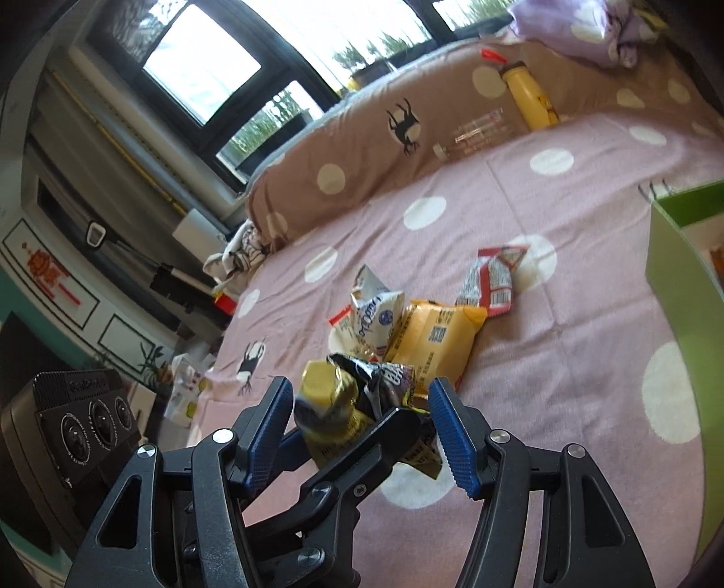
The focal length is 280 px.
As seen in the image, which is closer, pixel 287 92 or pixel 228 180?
pixel 287 92

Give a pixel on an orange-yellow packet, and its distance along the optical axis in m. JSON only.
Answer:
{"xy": [434, 334], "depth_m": 0.212}

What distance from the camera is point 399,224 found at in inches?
15.58

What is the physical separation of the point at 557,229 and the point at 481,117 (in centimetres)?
32.4

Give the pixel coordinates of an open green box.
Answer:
(669, 253)

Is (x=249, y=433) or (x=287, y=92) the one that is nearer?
(x=249, y=433)

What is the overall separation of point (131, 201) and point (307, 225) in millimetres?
1225

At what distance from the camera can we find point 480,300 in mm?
225

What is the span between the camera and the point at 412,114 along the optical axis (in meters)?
0.444

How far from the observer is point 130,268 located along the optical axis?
127.7 centimetres

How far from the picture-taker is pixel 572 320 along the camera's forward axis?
0.167 meters

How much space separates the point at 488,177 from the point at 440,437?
1.218 feet

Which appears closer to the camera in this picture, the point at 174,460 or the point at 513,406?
the point at 174,460

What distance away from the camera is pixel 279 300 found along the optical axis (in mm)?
482

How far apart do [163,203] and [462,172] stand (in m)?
1.369

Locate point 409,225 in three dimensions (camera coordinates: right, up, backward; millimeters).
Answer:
(70, 119, -379)

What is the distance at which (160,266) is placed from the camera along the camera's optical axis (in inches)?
44.24

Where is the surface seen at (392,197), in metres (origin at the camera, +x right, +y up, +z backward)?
(0.058, 0.198, -0.465)

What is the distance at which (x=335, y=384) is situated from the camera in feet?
0.373

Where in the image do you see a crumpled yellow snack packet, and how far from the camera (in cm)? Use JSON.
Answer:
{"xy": [326, 398], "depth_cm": 11.0}
